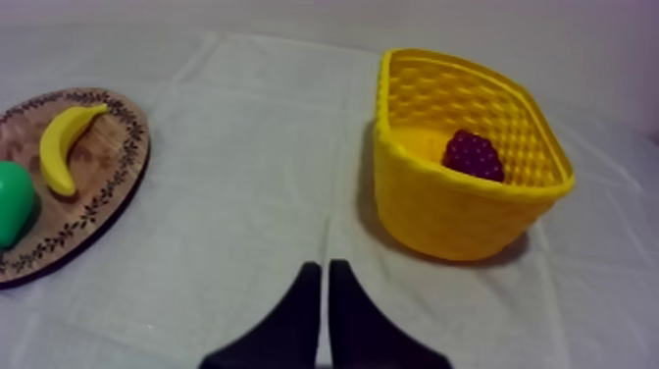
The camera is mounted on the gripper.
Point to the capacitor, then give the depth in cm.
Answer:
no capacitor visible
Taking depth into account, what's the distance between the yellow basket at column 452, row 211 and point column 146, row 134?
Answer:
approx. 32.6 cm
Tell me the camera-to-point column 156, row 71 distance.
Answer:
approx. 50.9 cm
